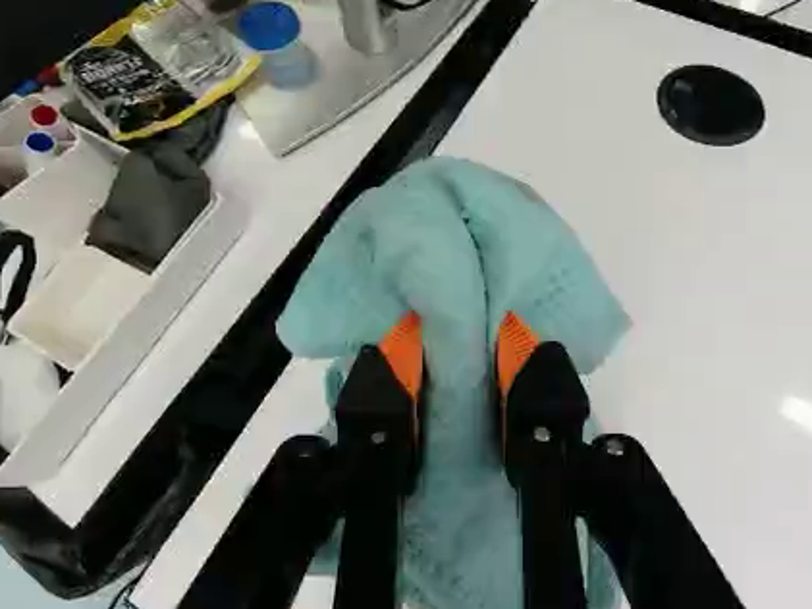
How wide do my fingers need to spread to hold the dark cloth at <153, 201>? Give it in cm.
6.7 centimeters
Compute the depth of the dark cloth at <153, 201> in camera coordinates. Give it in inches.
13.1 inches
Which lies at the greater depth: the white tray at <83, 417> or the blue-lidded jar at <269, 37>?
the blue-lidded jar
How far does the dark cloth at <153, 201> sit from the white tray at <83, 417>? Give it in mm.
155 millimeters
